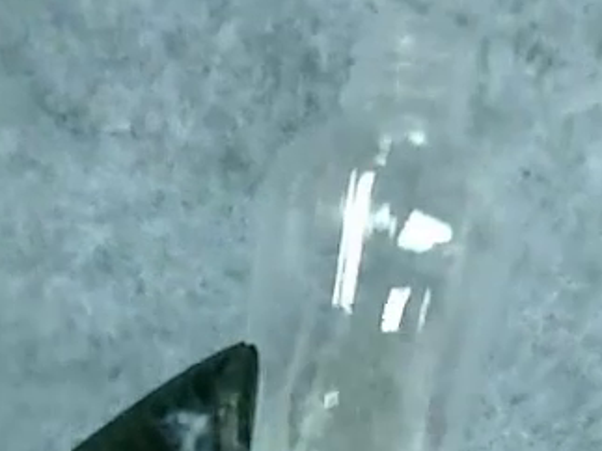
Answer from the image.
(1) Need depth of the bottle at x=356, y=308 from the camera. I need it in m. Answer in a sentence.
Solution: The depth of the bottle at x=356, y=308 is 0.166 meters.
(2) How far off is pixel x=455, y=280 from whoever took this picture? I need it in m. Answer in a sentence.
Solution: The camera sees pixel x=455, y=280 at a depth of 0.161 meters.
(3) So how far away from us is pixel x=342, y=299 in this picture? I need it in m. Answer in a sentence.
Solution: The camera sees pixel x=342, y=299 at a depth of 0.165 meters.
